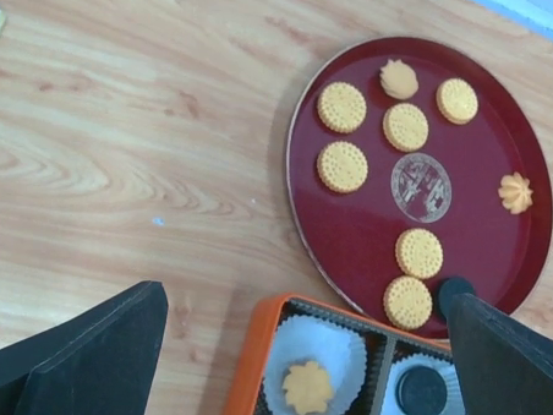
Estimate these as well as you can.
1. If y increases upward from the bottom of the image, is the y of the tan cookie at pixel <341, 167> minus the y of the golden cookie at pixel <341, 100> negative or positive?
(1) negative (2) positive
(1) negative
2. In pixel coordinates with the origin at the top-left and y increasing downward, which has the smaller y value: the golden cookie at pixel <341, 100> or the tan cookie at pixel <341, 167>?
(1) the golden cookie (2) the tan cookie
(1) the golden cookie
